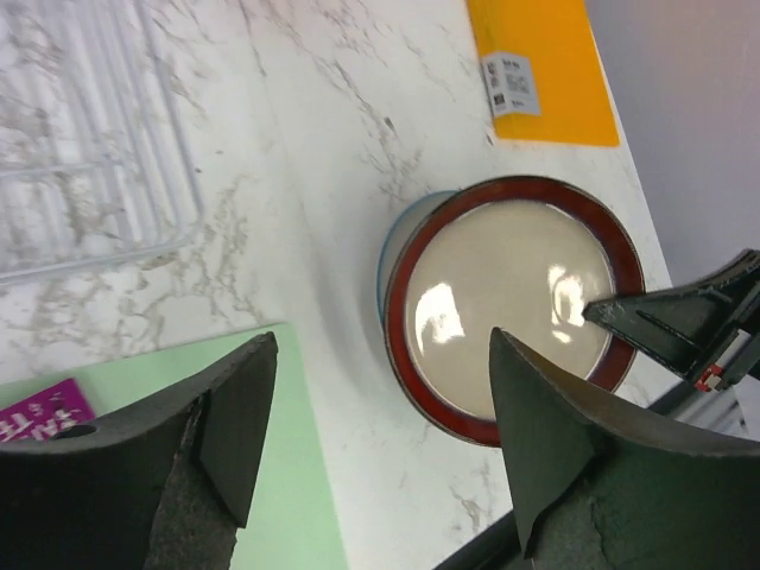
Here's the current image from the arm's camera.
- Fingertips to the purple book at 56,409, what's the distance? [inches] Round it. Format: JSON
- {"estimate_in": 8}
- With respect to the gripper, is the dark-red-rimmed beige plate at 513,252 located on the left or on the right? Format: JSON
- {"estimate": "right"}
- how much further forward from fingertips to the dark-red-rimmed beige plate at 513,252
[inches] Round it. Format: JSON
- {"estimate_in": 6}
